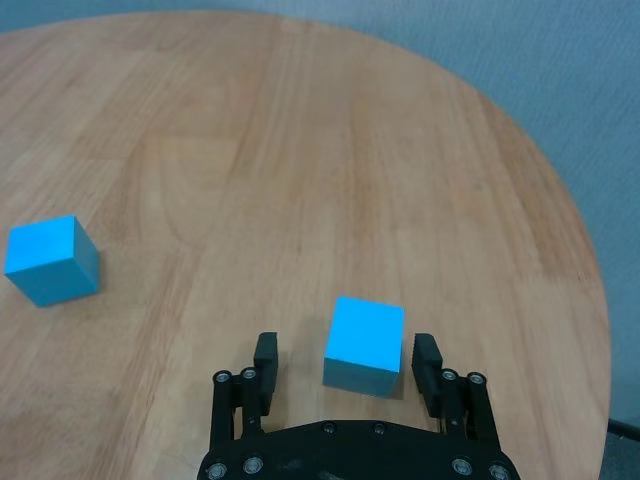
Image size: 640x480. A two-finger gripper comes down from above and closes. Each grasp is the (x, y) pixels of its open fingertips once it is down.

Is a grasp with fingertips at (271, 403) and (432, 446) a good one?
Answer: No

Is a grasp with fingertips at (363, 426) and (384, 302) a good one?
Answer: Yes

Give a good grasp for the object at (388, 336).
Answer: [[305, 342], [417, 367]]

